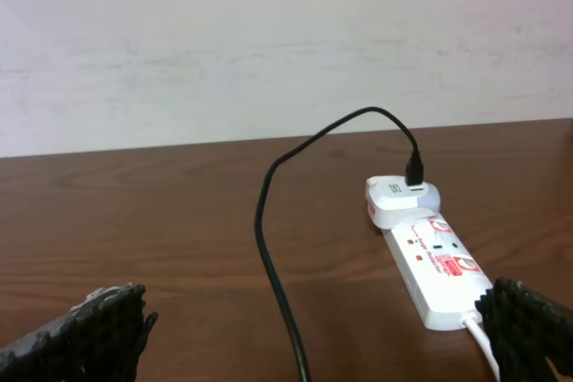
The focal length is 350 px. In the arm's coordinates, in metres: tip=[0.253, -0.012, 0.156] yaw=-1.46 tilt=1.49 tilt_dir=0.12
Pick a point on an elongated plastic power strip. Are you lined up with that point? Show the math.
Elongated plastic power strip: at (436, 266)
Where the gripper would land if lowered vertically: below the picture
Offset right in the picture ≈ 0.103 m
Offset up in the picture ≈ 0.162 m
Picture right, in the arm's axes = (cos(yaw), sin(yaw)) = (cos(-1.46), sin(-1.46)) = (0.111, -0.994)
Picture up, in the arm's axes = (-sin(yaw), cos(yaw)) = (0.994, 0.111)
Move = offset right × picture right + offset up × picture up = 0.103 × (0.111, -0.994) + 0.162 × (0.994, 0.111) = (0.172, -0.084) m
Goal = tip + move = (0.253, -0.012) + (0.172, -0.084) = (0.425, -0.096) m
Distance to move = √(0.172² + (-0.084)²) = 0.191 m
Lined up (within 0.02 m)? 0.191 ≥ 0.02, so no
